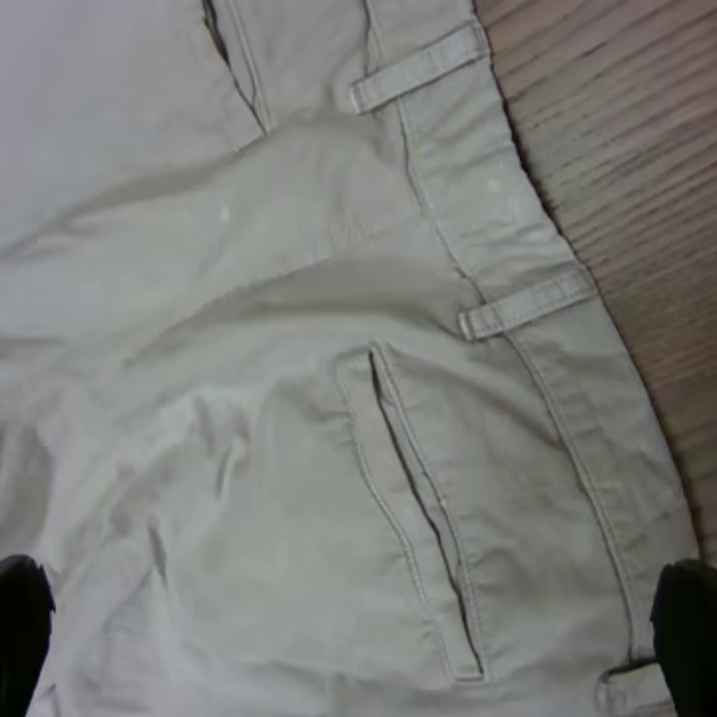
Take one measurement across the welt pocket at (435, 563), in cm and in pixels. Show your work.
Actual size ≈ 14.9 cm
Endpoints: (350, 357), (482, 677)
Size in the image = √((482 - 350)² + (677 - 357)²) = 346 px
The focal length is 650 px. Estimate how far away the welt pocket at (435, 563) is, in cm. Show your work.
Distance from the camera = focal length · actual size / size in the image = 650 · 14.9 / 346 = 28.0 cm
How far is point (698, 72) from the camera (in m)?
0.219
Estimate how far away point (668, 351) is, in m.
0.241
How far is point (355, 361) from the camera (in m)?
0.287
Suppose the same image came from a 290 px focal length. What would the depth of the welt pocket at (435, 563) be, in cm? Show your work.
Distance from the camera = focal length · actual size / size in the image = 290 · 14.9 / 346 = 12.5 cm
